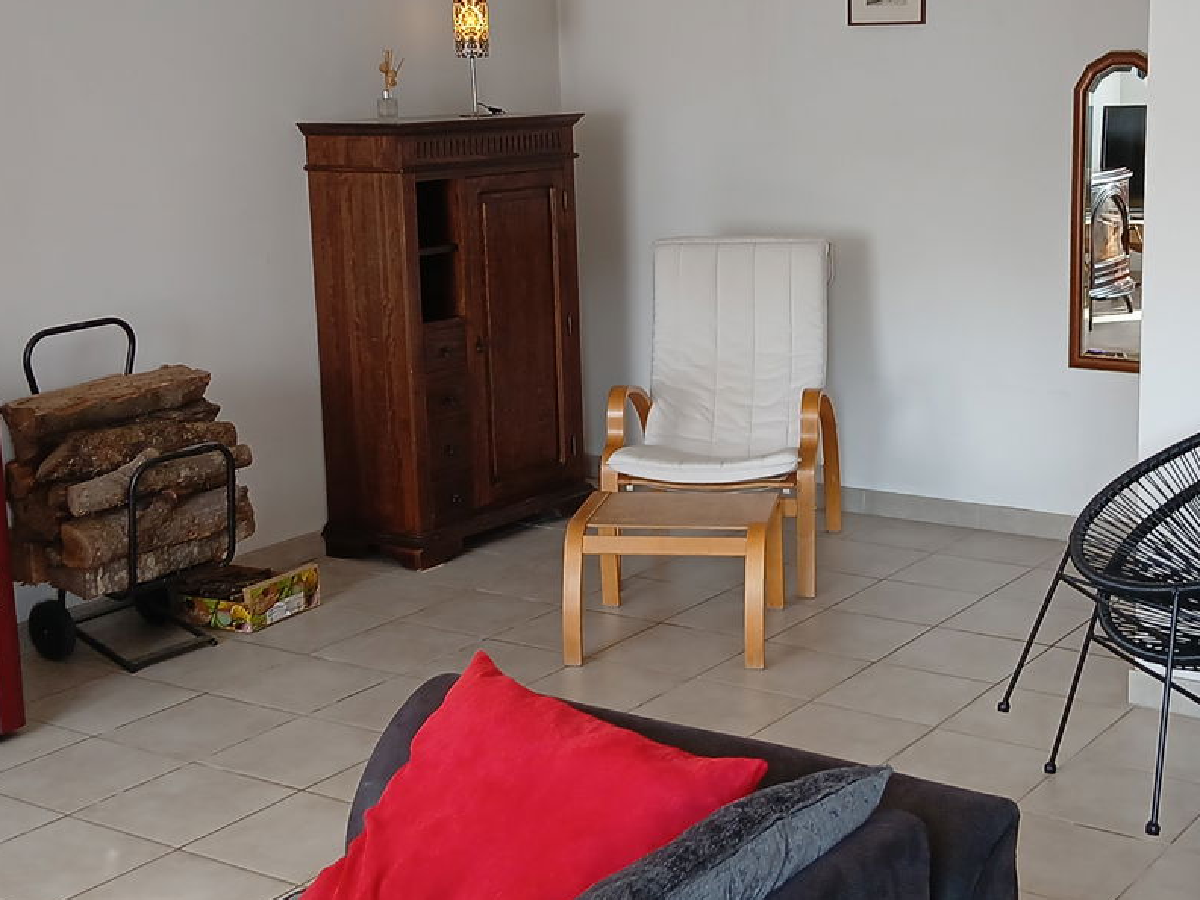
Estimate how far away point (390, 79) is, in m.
5.51
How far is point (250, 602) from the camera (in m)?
4.88
